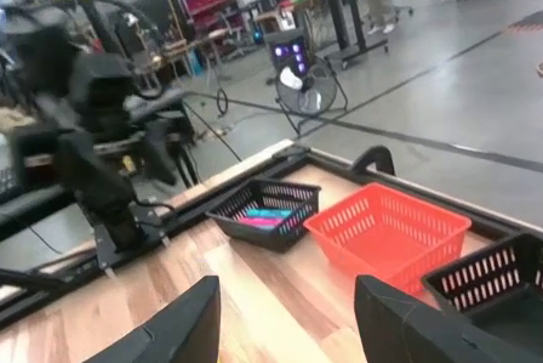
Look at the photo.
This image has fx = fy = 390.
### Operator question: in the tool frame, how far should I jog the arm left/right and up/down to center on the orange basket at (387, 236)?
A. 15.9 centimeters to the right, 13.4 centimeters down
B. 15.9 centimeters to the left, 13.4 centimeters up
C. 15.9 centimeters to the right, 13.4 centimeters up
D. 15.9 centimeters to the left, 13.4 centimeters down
A. 15.9 centimeters to the right, 13.4 centimeters down

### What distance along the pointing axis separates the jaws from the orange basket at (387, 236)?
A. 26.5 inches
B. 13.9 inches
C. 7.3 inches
B. 13.9 inches

